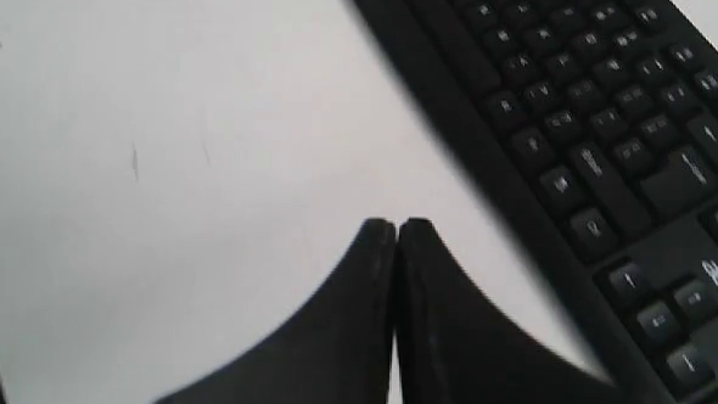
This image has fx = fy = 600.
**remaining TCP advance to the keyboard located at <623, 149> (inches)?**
The forward distance from the fingertips along the gripper's pointing direction to the keyboard located at <623, 149> is 6.0 inches.

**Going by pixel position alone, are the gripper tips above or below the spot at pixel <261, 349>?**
The gripper tips appear above the spot at pixel <261, 349> in the photo.

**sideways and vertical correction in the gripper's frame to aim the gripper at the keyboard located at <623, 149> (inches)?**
Aligning the claw with the keyboard located at <623, 149> in the gripper frame takes 4.2 inches to the right and 1.3 inches down.

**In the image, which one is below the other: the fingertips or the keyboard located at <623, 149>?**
In the image, the fingertips are below the keyboard located at <623, 149>.

